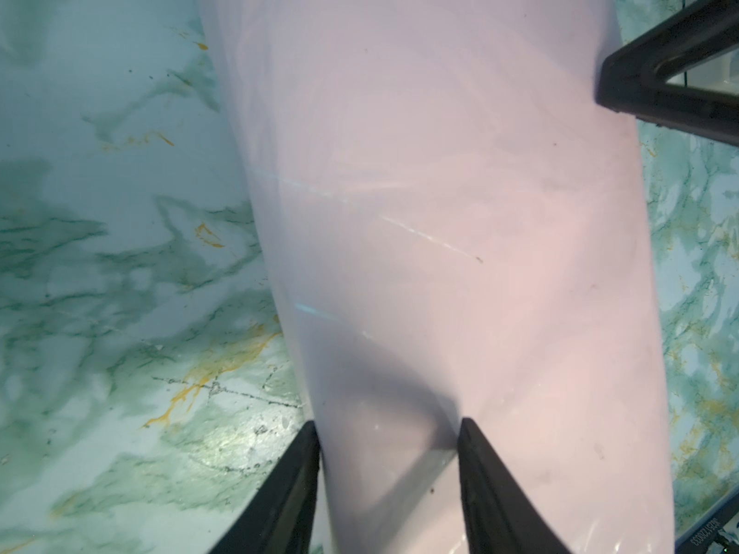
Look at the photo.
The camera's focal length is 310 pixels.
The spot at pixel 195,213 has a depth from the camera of 13cm.
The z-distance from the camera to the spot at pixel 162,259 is 13cm.
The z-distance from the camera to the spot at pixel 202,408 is 14cm.
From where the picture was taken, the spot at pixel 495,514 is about 7cm away.
